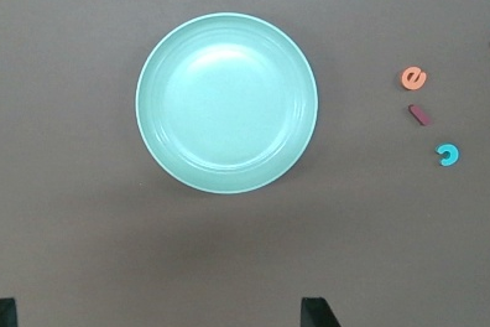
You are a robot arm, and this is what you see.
To pick up the round pale green plate, how wide is it across?
Answer:
7.7 inches.
Find the depth of the round pale green plate.
Answer:
21.2 inches.
